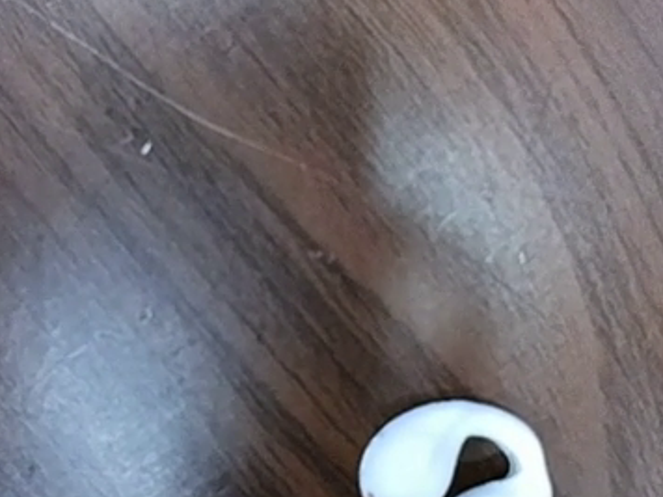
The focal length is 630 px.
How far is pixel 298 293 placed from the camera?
0.083m

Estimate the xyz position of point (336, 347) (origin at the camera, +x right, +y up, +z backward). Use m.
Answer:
(0.001, -0.013, -0.083)

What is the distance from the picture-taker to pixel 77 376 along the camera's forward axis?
0.276ft

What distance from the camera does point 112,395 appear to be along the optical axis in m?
0.084

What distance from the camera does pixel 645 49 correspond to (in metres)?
0.080

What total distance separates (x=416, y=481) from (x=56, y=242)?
0.190 feet

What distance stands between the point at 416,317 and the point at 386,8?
4.1cm

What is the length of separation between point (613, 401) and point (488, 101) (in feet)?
0.151

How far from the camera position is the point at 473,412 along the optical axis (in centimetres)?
7.9

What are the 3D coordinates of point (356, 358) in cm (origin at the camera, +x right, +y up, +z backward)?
(0.3, -1.5, -8.4)

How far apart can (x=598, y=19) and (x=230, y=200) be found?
0.186ft

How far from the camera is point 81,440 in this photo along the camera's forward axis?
0.278 ft

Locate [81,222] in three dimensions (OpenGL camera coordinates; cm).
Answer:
(-3.4, 0.4, -8.2)

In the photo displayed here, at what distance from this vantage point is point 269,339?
8.3cm

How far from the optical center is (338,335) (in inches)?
3.28

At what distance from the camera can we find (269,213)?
82 mm

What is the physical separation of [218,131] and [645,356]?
68 mm

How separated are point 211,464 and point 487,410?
0.039 metres
